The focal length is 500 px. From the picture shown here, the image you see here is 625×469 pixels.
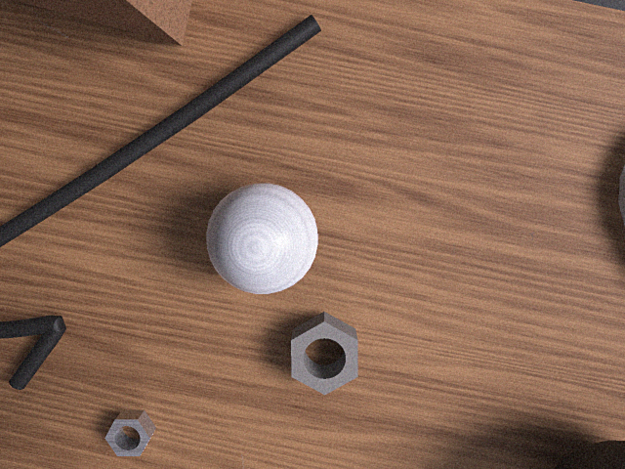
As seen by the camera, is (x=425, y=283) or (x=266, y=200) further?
(x=425, y=283)

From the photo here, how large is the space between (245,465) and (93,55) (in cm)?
17.8

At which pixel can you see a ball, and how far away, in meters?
(262,238), 0.162 meters

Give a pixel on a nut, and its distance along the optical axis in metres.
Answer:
(323, 372), 0.201 metres

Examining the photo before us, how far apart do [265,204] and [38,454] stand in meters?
0.155

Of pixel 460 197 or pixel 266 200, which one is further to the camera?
pixel 460 197

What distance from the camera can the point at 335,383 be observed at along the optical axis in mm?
196

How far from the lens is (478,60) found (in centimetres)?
19.0

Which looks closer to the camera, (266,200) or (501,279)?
(266,200)

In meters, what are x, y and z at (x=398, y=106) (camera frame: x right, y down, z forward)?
(0.033, -0.049, 0.193)

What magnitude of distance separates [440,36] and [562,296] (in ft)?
0.370

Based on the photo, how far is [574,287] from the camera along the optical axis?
202 millimetres

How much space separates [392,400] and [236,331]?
71mm

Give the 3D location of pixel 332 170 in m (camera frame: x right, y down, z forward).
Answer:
(0.008, -0.025, 0.197)

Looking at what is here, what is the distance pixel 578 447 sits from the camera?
212 millimetres

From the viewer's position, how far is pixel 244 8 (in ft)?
0.621

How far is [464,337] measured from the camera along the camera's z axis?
8.11 inches

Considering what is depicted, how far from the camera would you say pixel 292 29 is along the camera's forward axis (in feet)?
0.605

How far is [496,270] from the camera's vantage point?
20.2cm
